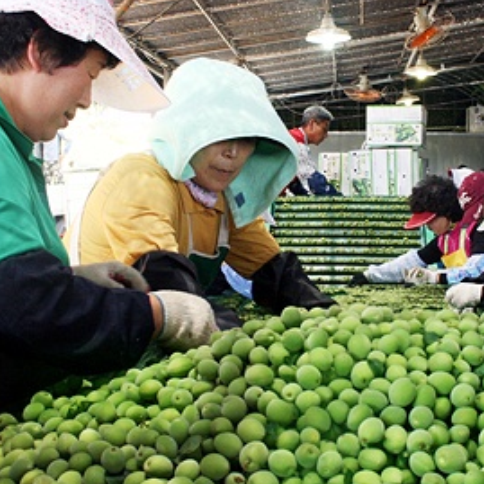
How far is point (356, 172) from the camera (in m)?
6.504
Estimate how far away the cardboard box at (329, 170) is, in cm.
705.1
